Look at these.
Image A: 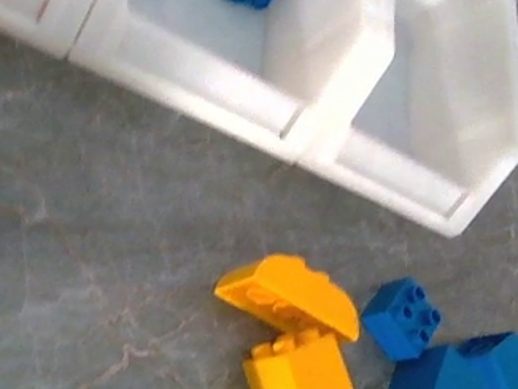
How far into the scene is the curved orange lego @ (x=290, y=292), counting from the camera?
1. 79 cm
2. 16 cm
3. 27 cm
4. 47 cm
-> 3. 27 cm
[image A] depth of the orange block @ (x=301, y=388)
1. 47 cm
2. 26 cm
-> 2. 26 cm
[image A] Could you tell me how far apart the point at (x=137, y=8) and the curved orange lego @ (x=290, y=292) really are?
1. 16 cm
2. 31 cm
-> 1. 16 cm
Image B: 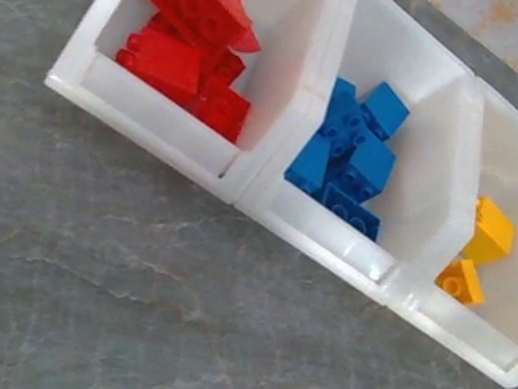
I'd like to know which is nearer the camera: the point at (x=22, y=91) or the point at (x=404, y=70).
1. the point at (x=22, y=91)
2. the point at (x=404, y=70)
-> 1. the point at (x=22, y=91)
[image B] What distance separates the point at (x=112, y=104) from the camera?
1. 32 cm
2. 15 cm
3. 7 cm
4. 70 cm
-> 1. 32 cm
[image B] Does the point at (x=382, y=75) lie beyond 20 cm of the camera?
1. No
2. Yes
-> 2. Yes
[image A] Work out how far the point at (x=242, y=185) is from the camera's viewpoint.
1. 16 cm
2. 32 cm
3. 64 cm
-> 2. 32 cm
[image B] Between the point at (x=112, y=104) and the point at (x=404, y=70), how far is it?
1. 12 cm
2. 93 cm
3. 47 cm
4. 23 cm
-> 4. 23 cm
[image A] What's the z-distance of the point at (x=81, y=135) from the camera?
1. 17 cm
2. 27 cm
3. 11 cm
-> 2. 27 cm
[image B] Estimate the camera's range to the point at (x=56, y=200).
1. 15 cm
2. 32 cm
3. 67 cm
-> 2. 32 cm
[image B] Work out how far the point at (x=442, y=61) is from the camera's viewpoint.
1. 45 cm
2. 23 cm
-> 1. 45 cm
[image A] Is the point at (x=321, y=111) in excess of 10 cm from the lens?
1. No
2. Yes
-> 2. Yes
